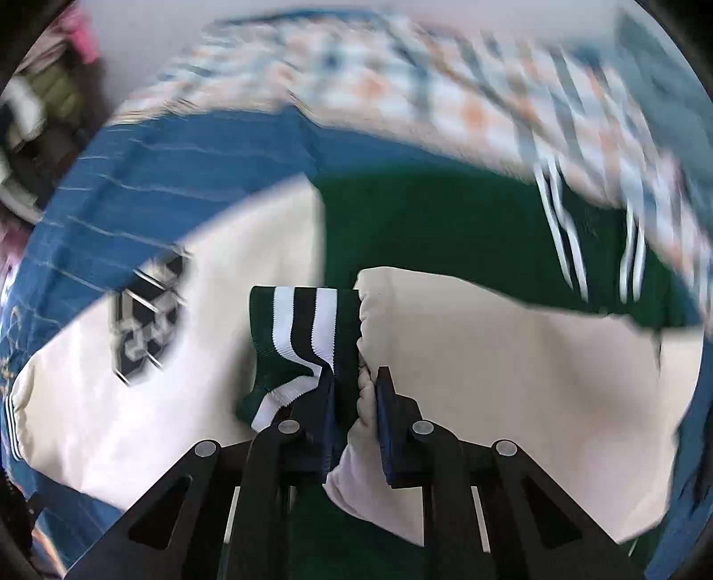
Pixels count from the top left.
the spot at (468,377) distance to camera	0.126 meters
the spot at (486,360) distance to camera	0.129 meters
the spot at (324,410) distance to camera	0.082 meters
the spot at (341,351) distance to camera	0.113 meters
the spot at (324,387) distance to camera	0.095 meters
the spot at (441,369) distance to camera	0.127 meters
